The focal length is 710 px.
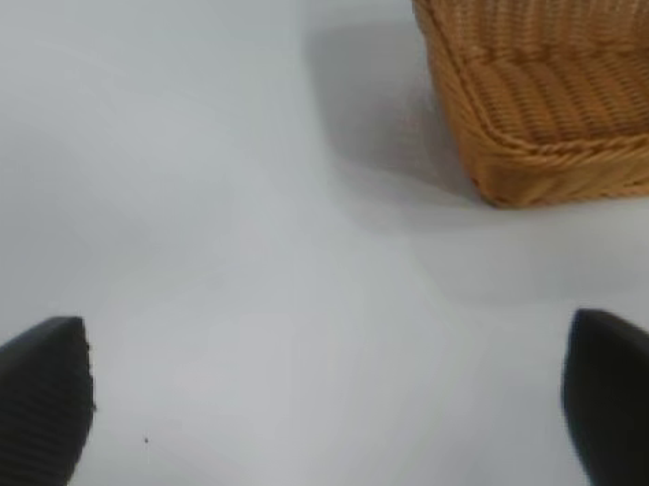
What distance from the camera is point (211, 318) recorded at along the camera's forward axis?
16.24 inches

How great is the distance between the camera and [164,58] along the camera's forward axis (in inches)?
20.95

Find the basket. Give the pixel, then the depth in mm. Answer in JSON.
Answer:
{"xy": [601, 163], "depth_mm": 386}

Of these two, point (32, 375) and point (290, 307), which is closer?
point (32, 375)

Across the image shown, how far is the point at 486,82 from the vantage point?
50.9 cm

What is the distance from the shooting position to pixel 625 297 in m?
0.437

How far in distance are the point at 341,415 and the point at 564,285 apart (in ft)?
0.539

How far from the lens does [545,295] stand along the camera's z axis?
1.427 ft

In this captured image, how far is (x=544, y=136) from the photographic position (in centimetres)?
48.1

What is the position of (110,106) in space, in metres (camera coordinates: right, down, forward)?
(-0.152, -0.097, 0.500)

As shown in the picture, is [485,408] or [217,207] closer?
[485,408]

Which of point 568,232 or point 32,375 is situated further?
point 568,232

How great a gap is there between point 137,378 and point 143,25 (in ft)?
0.967

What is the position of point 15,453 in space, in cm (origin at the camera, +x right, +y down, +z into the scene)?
(-4.2, 2.9, 10.0)

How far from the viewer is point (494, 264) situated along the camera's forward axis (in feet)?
1.460

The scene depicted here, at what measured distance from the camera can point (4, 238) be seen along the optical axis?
43.4 centimetres

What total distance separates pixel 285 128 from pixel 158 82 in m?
0.102
